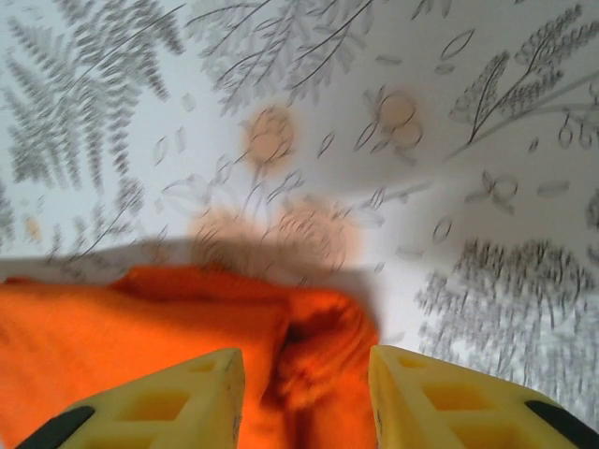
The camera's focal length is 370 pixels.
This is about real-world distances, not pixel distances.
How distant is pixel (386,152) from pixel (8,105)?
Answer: Best guess: 9in.
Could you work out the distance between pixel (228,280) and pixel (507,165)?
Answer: Roughly 4in in a straight line.
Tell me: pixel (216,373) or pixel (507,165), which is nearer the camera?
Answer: Pixel (216,373), by the look of it.
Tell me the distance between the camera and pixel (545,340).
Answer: 4in or so.
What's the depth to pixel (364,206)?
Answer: Close to 5in.
